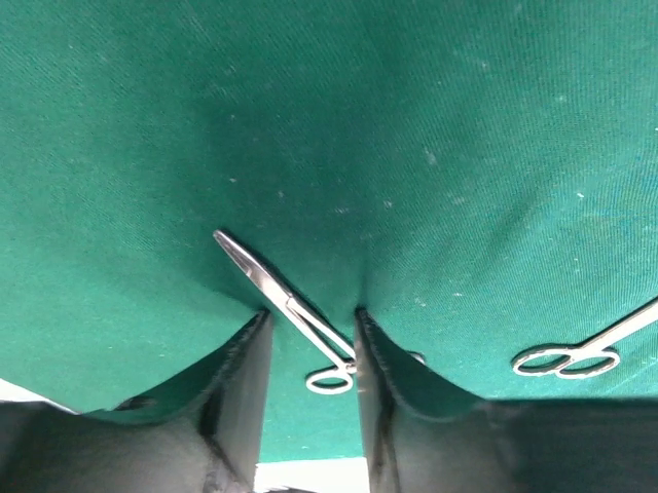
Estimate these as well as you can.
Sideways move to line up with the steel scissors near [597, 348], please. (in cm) Right by 12.1 cm
